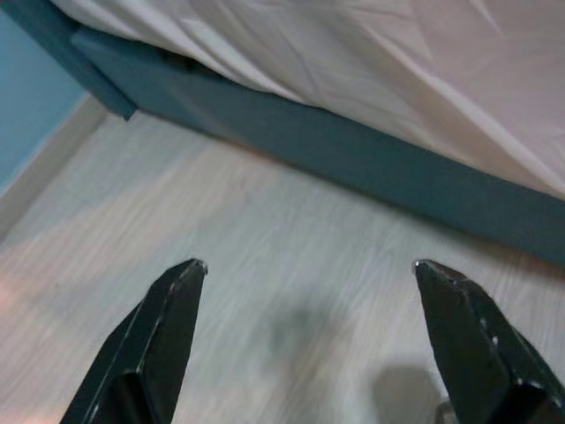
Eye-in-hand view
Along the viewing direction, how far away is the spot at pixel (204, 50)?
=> 0.415 metres
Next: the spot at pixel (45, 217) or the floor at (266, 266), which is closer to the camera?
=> the floor at (266, 266)
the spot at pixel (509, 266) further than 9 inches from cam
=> yes
